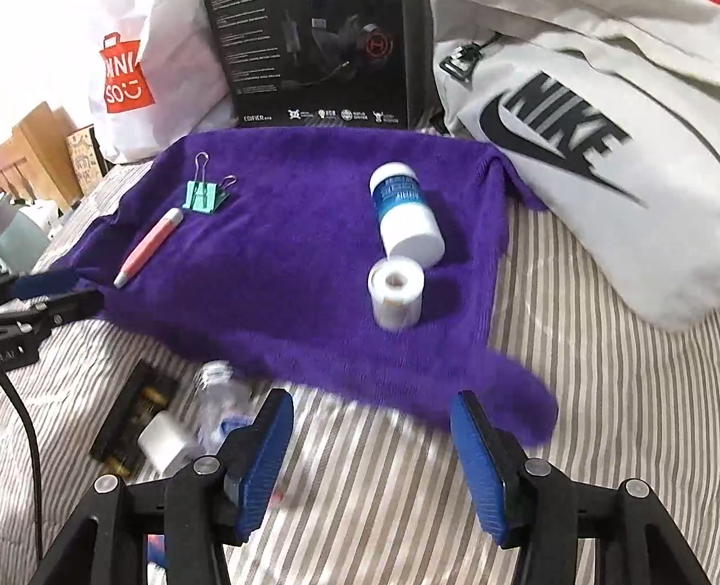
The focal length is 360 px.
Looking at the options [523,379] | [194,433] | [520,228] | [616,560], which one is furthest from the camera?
[520,228]

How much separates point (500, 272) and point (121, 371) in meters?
0.280

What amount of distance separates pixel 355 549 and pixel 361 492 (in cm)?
3.0

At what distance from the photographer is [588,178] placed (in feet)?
0.581

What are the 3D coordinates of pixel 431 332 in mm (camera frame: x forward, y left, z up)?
(200, -41, -23)

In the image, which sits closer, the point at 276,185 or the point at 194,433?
the point at 194,433

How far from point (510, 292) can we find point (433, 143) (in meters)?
0.136

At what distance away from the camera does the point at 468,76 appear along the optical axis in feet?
0.795

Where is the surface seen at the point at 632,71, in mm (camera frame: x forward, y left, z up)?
(133, -161, 136)

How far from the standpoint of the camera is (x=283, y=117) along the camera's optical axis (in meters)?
0.366

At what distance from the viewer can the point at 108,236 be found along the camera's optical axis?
10.46 inches

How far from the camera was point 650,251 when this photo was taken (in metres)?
0.155

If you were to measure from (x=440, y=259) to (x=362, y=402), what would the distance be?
101mm

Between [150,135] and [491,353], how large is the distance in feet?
1.429

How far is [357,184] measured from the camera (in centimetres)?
28.5

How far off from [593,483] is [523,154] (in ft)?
0.708

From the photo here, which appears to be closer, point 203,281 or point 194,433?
point 194,433

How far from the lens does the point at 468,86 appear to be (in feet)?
0.815

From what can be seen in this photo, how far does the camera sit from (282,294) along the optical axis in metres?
0.229

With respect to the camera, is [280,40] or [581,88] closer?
[581,88]

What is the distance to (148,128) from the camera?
339mm

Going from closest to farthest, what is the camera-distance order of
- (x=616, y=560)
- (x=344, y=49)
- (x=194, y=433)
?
(x=616, y=560)
(x=194, y=433)
(x=344, y=49)

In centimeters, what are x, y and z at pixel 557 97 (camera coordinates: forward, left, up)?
(17.6, -12.4, 12.7)
